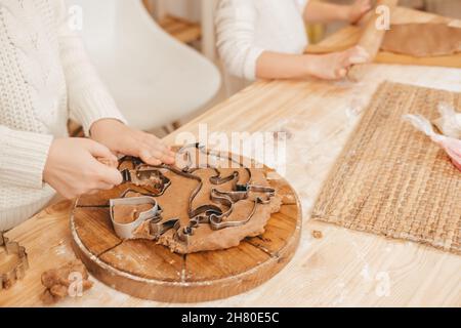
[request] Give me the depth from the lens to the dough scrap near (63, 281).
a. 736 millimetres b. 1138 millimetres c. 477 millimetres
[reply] b
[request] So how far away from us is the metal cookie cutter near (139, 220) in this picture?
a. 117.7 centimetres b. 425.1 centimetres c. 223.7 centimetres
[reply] a
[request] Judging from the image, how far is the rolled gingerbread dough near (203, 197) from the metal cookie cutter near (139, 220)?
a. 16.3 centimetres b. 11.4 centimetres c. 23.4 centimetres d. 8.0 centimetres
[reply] b
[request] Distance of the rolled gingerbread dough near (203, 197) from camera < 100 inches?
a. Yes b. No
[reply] a
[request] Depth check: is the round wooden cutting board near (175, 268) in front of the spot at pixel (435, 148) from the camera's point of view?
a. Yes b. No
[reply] a
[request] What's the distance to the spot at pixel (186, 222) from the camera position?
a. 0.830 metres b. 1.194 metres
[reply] b
